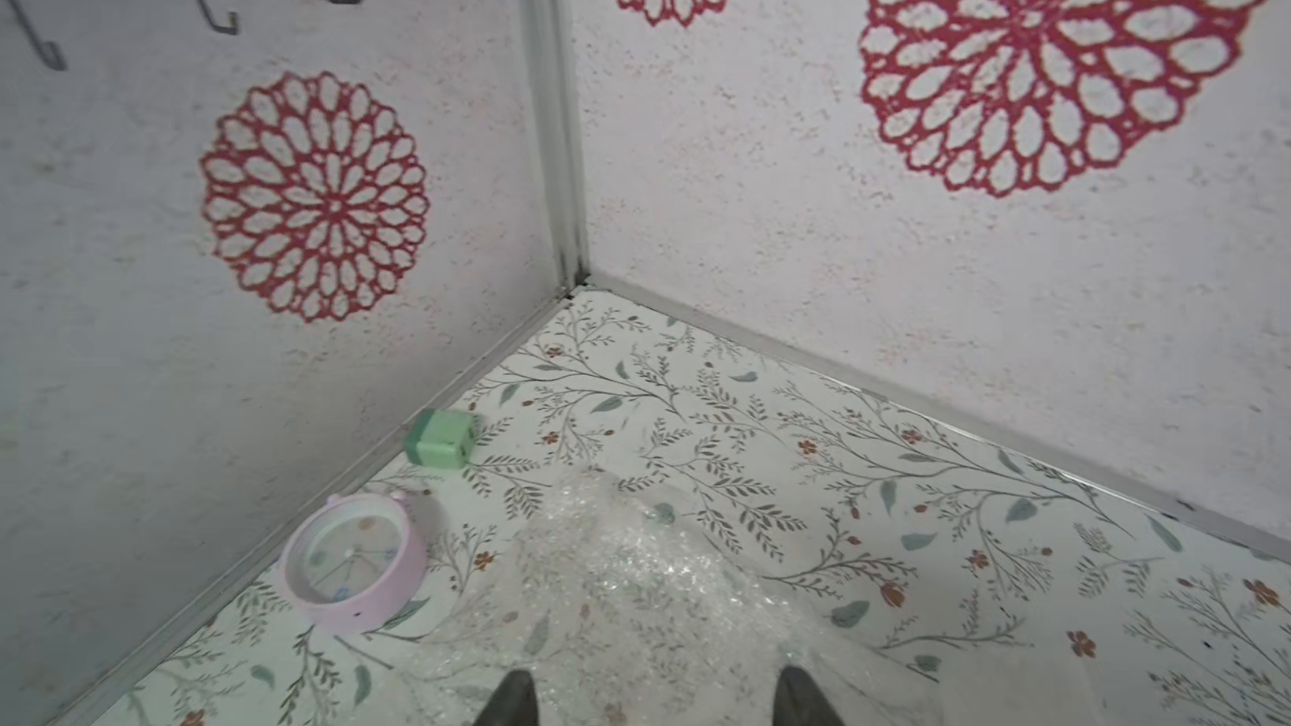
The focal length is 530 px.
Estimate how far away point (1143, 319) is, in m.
0.38
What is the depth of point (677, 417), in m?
0.47
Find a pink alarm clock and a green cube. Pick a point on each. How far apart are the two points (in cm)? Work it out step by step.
Pink alarm clock: at (350, 571), depth ≈ 35.1 cm
Green cube: at (440, 439), depth ≈ 42.5 cm
Gap across the image ≈ 8.1 cm
Depth gap = 42.5 - 35.1 = 7.4 cm
Straight-line distance = √(gap across the image² + depth gap²) = √(8.1² + 7.4²) = 11.0 cm
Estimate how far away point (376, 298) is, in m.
0.46
